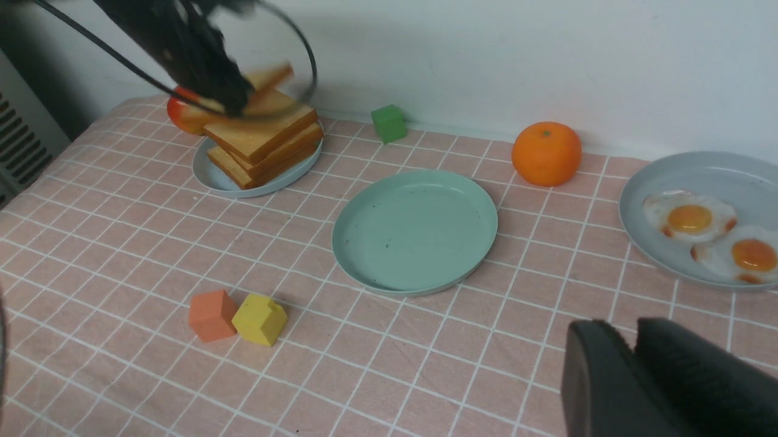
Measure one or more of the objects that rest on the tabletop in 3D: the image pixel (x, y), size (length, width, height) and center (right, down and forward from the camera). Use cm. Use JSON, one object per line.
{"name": "yellow block", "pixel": [259, 320], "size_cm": [3.8, 3.7, 3.6], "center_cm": [-12.7, 10.5, 55.7]}
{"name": "orange block", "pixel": [211, 314], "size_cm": [4.0, 3.7, 3.7], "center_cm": [-17.8, 10.3, 57.3]}

